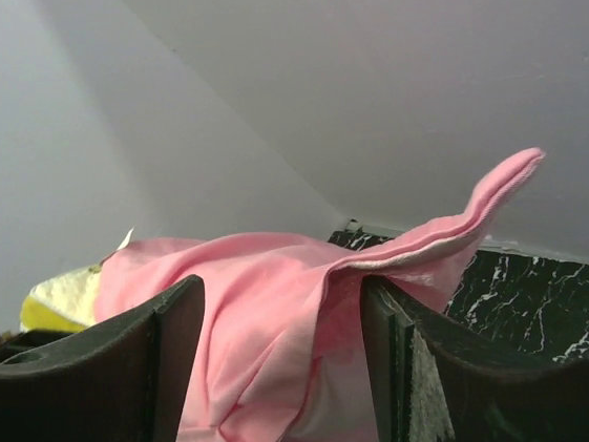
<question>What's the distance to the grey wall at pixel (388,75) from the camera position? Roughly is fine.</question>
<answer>The depth is 0.50 m.</answer>
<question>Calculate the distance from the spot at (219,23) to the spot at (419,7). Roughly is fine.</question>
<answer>0.34 m</answer>
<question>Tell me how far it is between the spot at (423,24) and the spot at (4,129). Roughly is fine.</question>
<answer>I get 0.65 m.</answer>
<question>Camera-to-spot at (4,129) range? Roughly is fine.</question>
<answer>The camera is 0.67 m from the spot at (4,129).</answer>
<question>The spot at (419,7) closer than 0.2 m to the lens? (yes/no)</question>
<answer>No.</answer>
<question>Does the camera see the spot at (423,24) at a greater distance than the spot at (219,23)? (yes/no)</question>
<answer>No.</answer>
